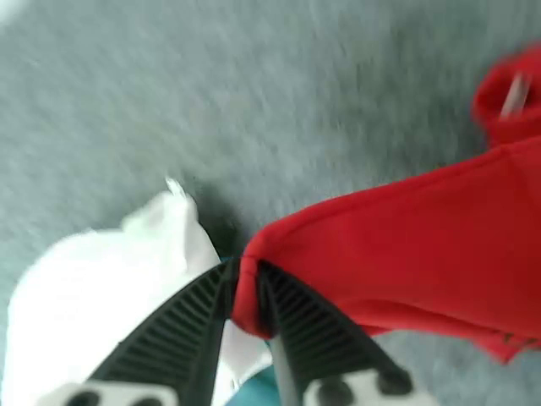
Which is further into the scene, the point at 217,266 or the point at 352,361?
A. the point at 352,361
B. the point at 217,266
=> B. the point at 217,266
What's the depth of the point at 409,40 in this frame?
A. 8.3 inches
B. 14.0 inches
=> A. 8.3 inches
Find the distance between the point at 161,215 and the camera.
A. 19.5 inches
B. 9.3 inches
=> B. 9.3 inches
